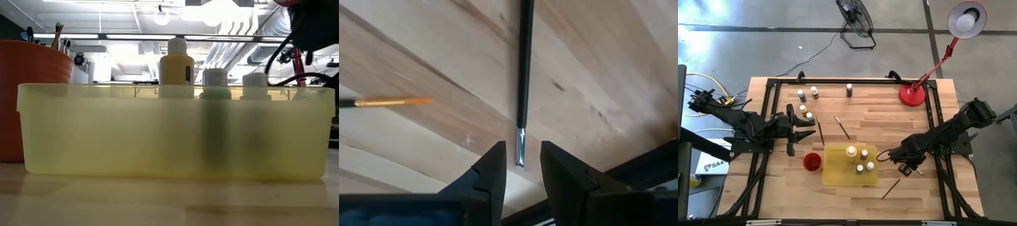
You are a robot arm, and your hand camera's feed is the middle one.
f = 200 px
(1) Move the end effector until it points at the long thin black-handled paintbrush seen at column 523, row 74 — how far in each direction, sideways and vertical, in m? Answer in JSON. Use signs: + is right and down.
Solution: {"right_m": -0.002, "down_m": -0.036}
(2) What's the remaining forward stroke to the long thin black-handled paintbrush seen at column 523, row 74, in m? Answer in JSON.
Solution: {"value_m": 0.015}
